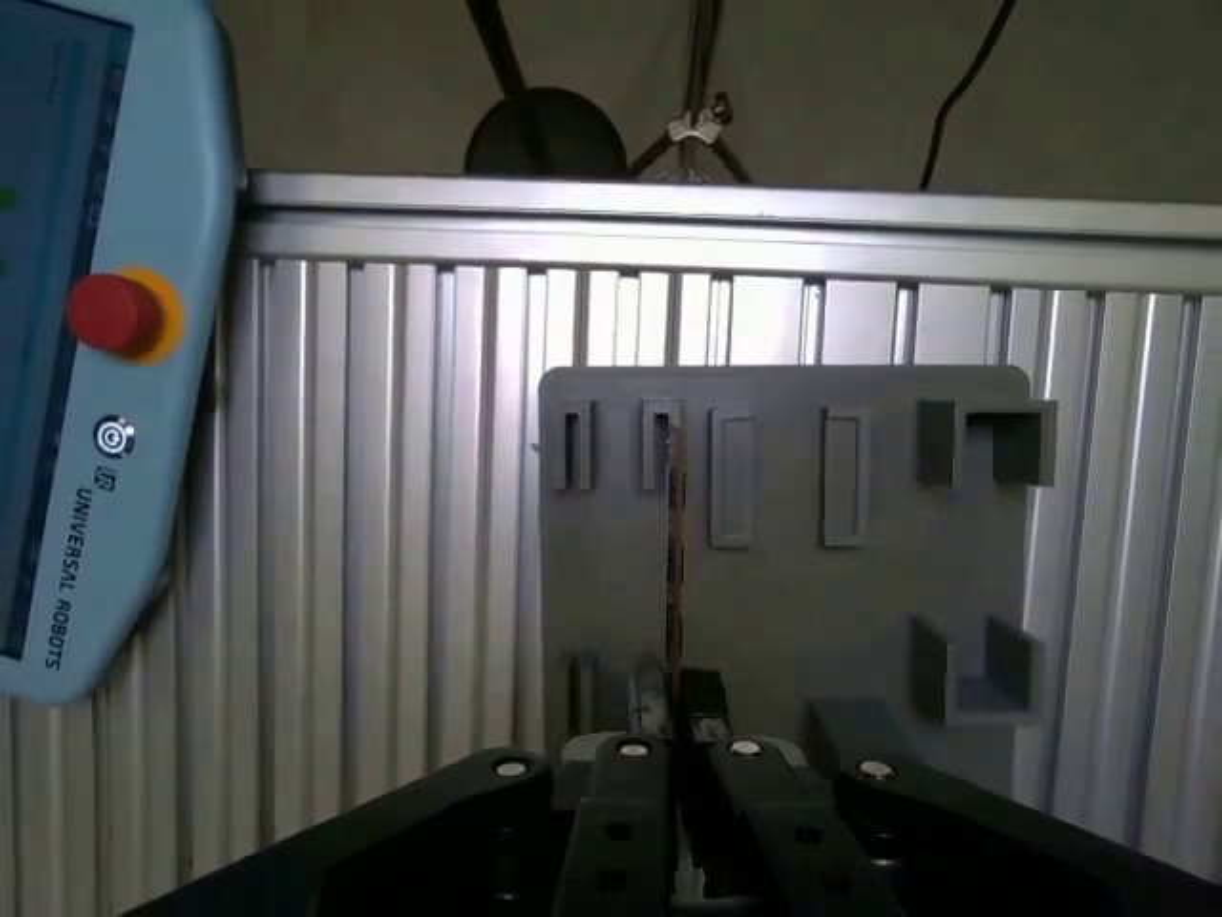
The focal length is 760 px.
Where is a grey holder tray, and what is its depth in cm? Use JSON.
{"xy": [860, 491], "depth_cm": 31.2}
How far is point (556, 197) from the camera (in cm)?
32.1
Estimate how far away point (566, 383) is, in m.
0.318
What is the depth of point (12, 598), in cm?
31.1
